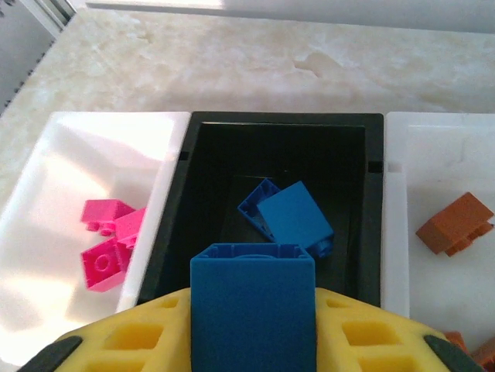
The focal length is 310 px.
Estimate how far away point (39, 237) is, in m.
0.224
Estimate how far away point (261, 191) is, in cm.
22.8
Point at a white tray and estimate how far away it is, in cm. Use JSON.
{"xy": [31, 178], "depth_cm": 21.8}
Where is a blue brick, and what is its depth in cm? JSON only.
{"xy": [252, 297], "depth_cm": 7.4}
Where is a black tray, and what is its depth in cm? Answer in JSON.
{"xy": [209, 178], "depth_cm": 21.3}
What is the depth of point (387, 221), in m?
0.148
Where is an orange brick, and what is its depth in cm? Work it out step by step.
Pixel: (455, 225)
Opposite edges: (428, 247), (485, 205)
Size in the image = sqrt((485 - 428)**2 + (247 - 205)**2) = 71 px
Real size ~ 4.2 cm
Depth = focal length * real size / size in the image = 310 * 4.2 / 71 = 18.3 cm
